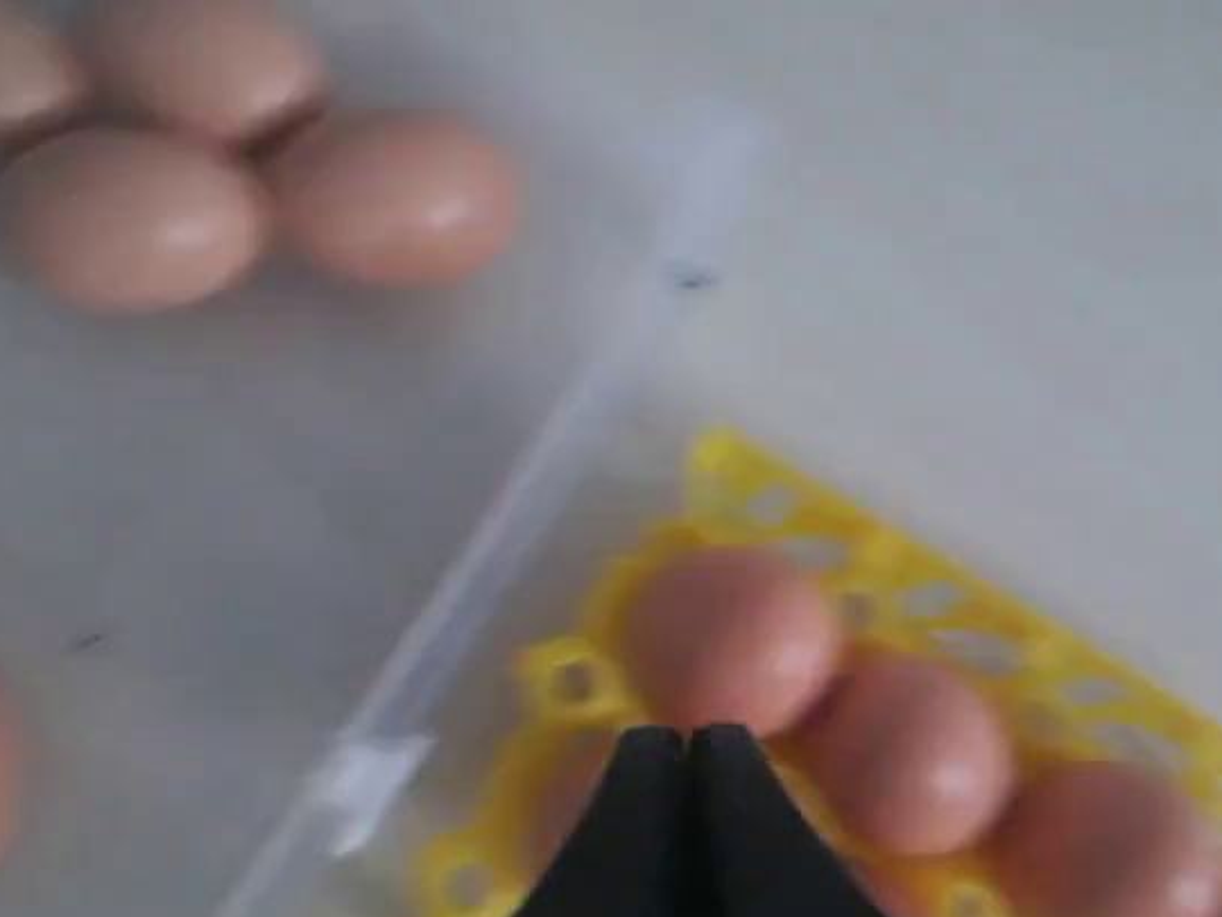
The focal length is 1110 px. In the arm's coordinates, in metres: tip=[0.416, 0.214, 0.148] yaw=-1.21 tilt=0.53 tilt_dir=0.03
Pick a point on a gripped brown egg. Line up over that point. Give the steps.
Gripped brown egg: at (127, 220)
Spot straight below the gripper: (559, 736)
Offset right in the image ≈ -0.094 m
Offset up in the image ≈ 0.106 m
Image right, in the arm's axes = (cos(yaw), sin(yaw)) = (cos(-1.21), sin(-1.21)) = (0.353, -0.936)
Image up, in the arm's axes = (-sin(yaw), cos(yaw)) = (0.936, 0.353)
Move = offset right × image right + offset up × image up = -0.094 × (0.353, -0.936) + 0.106 × (0.936, 0.353) = (0.066, 0.125) m
New position = tip + move = (0.416, 0.214) + (0.066, 0.125) = (0.482, 0.339) m
Length of the move = √(0.066² + 0.125²) = 0.141 m
Already lined up (within 0.02 m)? 0.141 ≥ 0.02, so no
